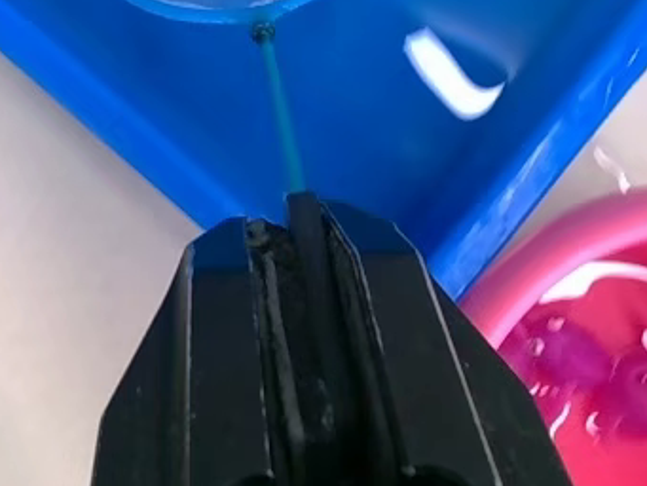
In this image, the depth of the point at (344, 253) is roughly 0.078 m.
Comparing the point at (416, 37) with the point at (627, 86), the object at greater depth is the point at (416, 37).
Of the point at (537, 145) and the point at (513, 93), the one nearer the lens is the point at (537, 145).
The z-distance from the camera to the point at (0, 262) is 0.220 m.
